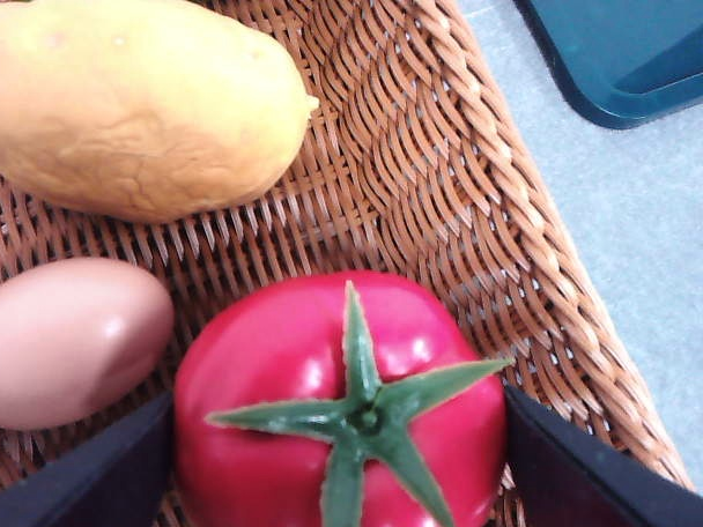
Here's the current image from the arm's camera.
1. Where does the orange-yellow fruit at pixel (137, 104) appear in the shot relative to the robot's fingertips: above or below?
Above.
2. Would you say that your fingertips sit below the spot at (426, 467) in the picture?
No.
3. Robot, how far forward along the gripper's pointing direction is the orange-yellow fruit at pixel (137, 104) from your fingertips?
0.035 m.
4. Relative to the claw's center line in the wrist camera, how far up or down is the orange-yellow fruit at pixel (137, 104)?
Up: 0.065 m.
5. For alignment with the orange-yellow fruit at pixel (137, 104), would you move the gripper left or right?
Left.
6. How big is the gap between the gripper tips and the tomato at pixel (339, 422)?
0.027 m.
